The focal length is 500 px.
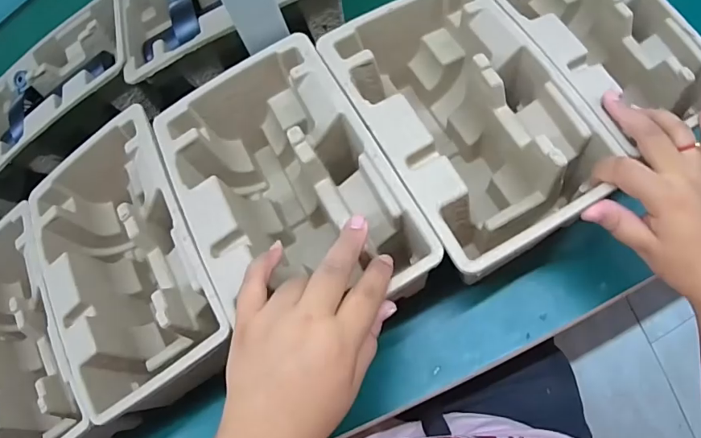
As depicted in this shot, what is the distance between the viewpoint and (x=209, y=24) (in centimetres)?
42.0

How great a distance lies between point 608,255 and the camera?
1.279 ft

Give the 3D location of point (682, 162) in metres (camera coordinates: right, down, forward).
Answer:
(0.219, -0.044, 0.275)

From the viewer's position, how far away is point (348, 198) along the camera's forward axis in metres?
0.364

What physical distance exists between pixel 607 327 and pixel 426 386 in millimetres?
863

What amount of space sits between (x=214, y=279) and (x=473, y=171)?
0.793ft

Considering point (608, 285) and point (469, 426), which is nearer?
point (608, 285)

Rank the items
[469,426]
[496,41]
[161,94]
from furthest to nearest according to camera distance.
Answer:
[161,94]
[469,426]
[496,41]

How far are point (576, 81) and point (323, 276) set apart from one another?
0.230 meters

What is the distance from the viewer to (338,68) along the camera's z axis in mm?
365

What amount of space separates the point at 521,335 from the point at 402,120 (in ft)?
0.646

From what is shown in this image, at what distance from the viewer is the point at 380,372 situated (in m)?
0.390

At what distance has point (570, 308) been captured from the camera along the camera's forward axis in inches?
14.91

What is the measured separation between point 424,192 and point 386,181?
28mm

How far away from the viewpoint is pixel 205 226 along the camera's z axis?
0.340m

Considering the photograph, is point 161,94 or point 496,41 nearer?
point 496,41

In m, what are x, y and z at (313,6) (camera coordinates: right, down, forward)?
(-0.043, -0.206, 0.451)

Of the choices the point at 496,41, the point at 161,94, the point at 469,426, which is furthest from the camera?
the point at 161,94

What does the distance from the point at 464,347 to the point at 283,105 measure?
253 mm

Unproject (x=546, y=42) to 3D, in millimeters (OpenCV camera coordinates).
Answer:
(144, -140, 342)

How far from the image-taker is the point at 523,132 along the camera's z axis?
0.349 m

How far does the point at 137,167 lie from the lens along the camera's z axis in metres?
0.387
